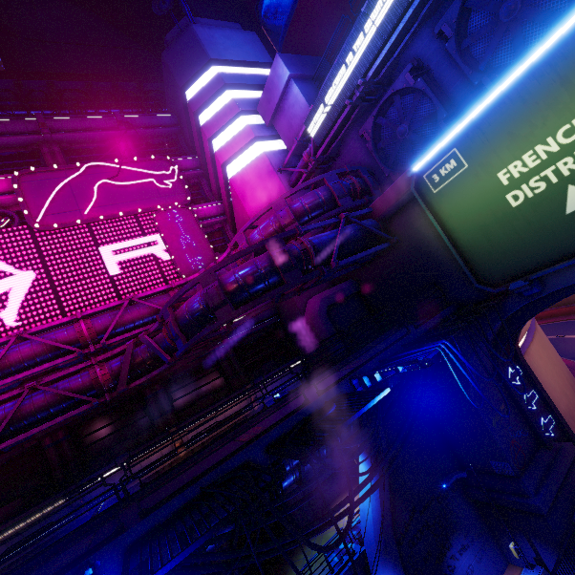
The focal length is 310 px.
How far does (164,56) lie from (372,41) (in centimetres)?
1968

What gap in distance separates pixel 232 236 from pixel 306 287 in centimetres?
1325

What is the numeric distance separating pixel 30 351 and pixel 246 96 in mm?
22396

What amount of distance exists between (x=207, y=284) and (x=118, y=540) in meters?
7.66

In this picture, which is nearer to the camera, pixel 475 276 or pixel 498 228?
pixel 498 228

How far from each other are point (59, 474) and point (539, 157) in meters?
24.1

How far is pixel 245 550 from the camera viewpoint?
8396mm

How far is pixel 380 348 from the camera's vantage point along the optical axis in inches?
519

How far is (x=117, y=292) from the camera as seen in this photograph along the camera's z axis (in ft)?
60.8

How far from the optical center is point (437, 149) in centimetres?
1094

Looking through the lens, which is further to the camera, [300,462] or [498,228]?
[498,228]

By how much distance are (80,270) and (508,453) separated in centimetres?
2441

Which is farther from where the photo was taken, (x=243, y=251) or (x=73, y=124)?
(x=73, y=124)

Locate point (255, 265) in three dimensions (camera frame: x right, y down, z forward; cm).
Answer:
(-123, -87, 1179)

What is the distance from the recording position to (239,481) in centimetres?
751

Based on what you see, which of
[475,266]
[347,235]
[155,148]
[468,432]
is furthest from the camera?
[155,148]

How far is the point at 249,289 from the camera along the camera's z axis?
38.6 ft

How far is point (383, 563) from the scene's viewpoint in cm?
1280

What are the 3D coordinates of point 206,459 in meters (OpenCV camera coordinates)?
(-2.57, 5.48, 9.74)

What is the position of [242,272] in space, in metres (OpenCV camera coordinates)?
(-1.74, -0.57, 11.74)

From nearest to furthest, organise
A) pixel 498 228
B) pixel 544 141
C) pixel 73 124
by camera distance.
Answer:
1. pixel 544 141
2. pixel 498 228
3. pixel 73 124

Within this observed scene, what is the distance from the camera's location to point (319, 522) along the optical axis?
9.37 m

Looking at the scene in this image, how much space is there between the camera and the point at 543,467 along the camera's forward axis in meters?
14.2
